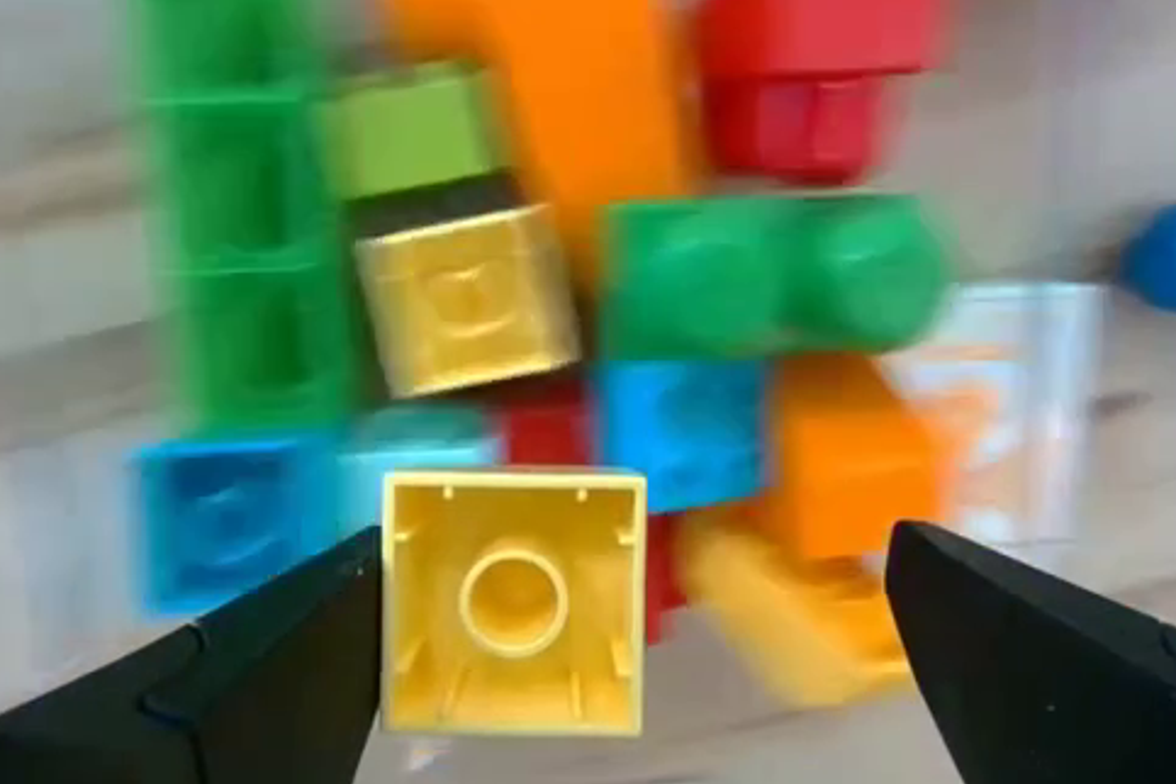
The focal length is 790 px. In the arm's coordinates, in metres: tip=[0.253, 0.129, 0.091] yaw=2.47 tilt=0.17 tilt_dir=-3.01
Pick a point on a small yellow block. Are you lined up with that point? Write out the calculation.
Small yellow block: at (512, 544)
Going straight down, the gripper lands at: (601, 460)
Error right in the image ≈ -0.019 m
Error up in the image ≈ 0.003 m
Image right, in the arm's axes = (cos(yaw), sin(yaw)) = (cos(2.47), sin(2.47)) = (-0.783, 0.622)
Image up, in the arm's axes = (-sin(yaw), cos(yaw)) = (-0.622, -0.783)
Move = error right × image right + error up × image up = -0.019 × (-0.783, 0.622) + 0.003 × (-0.622, -0.783) = (0.013, -0.014) m
Goal = tip + move = (0.253, 0.129) + (0.013, -0.014) = (0.266, 0.115) m
Length of the move = √(0.013² + (-0.014)²) = 0.019 m
Lined up (within 0.02 m)? 0.019 < 0.02, so yes
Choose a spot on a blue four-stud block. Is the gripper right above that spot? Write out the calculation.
Blue four-stud block: at (680, 407)
Going straight down, the gripper lands at: (601, 460)
Error right in the image ≈ 0.016 m
Error up in the image ≈ 0.009 m
Image right, in the arm's axes = (cos(yaw), sin(yaw)) = (cos(2.47), sin(2.47)) = (-0.783, 0.622)
Image up, in the arm's axes = (-sin(yaw), cos(yaw)) = (-0.622, -0.783)
Move = error right × image right + error up × image up = 0.016 × (-0.783, 0.622) + 0.009 × (-0.622, -0.783) = (-0.018, 0.003) m
Goal = tip + move = (0.253, 0.129) + (-0.018, 0.003) = (0.235, 0.132) m
Length of the move = √((-0.018)² + 0.003²) = 0.018 m
Lined up (within 0.02 m)? 0.018 < 0.02, so yes
